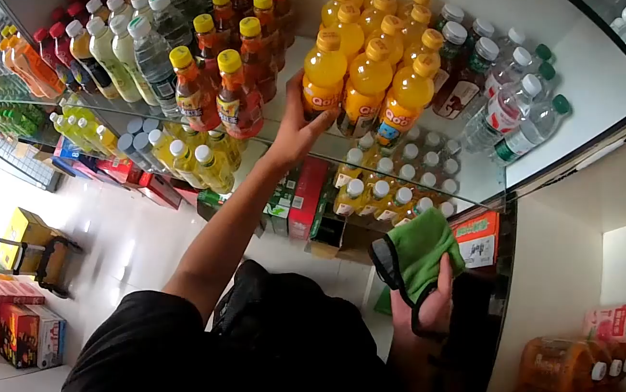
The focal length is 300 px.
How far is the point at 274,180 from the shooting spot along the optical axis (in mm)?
452

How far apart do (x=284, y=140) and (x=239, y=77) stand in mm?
118

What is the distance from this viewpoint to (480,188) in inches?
25.42

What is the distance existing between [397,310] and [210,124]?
450 millimetres

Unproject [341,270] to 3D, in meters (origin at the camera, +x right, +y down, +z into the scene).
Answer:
(0.161, 0.416, 1.623)

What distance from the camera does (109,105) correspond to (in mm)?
582

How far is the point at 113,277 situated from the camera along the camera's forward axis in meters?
1.466

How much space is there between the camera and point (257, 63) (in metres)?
0.445

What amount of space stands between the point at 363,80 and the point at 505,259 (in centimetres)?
45.8

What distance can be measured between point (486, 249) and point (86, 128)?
1241 mm

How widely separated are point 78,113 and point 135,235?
99.3 cm

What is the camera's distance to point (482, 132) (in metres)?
0.473

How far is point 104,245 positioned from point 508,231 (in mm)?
2132

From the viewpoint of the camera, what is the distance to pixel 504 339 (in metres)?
0.418

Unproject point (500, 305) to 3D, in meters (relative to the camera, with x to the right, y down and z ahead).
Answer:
(0.375, 0.211, 0.471)

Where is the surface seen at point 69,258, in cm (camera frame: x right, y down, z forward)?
(-170.7, 41.7, 150.7)

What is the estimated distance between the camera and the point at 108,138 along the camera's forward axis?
2.654 feet

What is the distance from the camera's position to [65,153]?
105.8 cm
